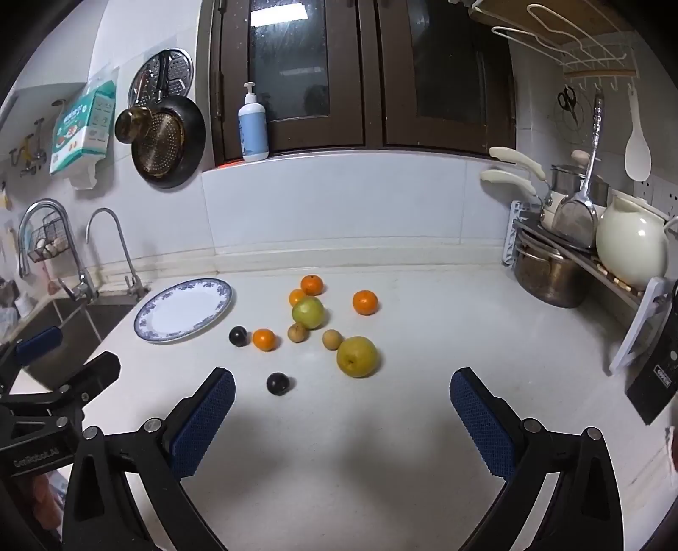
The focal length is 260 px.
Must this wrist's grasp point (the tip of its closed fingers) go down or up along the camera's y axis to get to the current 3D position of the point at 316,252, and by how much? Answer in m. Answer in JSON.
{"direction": "up", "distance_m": 0.123}

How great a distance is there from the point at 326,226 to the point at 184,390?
0.42 m

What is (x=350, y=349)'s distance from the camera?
11.58 inches

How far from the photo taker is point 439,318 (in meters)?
0.41

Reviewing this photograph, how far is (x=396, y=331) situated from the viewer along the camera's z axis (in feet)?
1.26

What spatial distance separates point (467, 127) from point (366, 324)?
518 millimetres

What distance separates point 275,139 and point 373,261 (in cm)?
36.5

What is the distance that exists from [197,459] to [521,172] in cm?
70.3

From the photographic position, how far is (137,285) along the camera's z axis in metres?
0.52

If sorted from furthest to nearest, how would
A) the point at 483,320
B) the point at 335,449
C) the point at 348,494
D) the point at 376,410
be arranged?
the point at 483,320 > the point at 376,410 > the point at 335,449 > the point at 348,494

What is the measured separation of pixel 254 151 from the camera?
47.3 centimetres

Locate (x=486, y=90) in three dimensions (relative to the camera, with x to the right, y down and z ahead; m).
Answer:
(0.350, -0.489, 0.420)

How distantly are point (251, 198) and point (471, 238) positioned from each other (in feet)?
1.68

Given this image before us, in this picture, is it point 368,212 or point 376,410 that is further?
point 368,212

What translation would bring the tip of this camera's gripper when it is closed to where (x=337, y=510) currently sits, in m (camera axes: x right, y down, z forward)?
(-0.006, 0.152, 0.037)

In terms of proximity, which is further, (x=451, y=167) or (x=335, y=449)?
(x=451, y=167)

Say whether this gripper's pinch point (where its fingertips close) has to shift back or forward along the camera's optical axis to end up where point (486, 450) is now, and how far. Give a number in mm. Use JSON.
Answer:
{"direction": "back", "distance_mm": 61}

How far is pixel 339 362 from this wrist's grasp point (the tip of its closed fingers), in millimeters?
176

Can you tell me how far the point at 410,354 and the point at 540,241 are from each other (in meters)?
0.36

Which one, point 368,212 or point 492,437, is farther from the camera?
point 368,212

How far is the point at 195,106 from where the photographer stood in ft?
1.26

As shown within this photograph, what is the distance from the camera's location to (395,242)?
0.57 m

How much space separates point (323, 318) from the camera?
388 millimetres

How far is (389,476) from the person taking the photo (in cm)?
19.4

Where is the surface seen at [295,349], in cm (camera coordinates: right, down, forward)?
(-6.6, 8.1, 35.7)

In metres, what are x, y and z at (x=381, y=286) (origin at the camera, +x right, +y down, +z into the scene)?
(0.074, -0.010, 0.501)

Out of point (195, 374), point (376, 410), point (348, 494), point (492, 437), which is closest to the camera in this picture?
point (492, 437)
